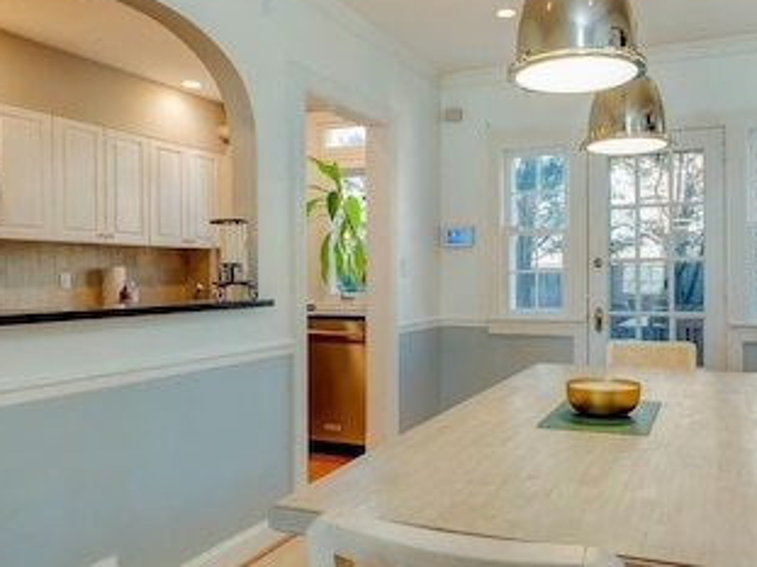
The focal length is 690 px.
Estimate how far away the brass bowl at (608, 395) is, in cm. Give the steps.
Opposite edges: (565, 397), (641, 397)
Actual size: about 21.7 cm
Apparent size = 641 - 565 = 76 px
Depth = focal length * actual size / apparent size = 690 * 21.7 / 76 = 197.0 cm
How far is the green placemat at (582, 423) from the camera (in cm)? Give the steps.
Opposite edges: (540, 420), (656, 420)
Actual size: about 32.7 cm
Apparent size = 656 - 540 = 116 px
Depth = focal length * actual size / apparent size = 690 * 32.7 / 116 = 194.5 cm
